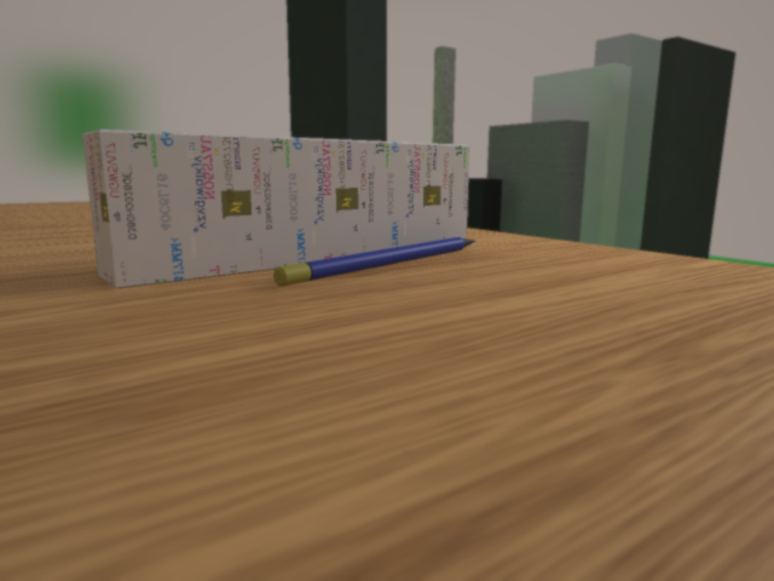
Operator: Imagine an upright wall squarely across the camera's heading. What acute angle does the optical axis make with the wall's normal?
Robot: Approximately 13 deg.
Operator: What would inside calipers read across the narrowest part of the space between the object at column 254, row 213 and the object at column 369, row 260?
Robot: Approximately 0.6 centimetres.
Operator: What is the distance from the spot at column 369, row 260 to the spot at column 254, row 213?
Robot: Approximately 5.3 centimetres.
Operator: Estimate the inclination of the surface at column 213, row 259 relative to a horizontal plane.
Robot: Approximately 90 deg.
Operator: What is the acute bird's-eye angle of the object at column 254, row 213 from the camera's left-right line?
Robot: Approximately 39 deg.
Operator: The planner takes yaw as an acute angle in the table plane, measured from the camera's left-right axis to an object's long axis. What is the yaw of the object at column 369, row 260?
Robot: Approximately 50 deg.
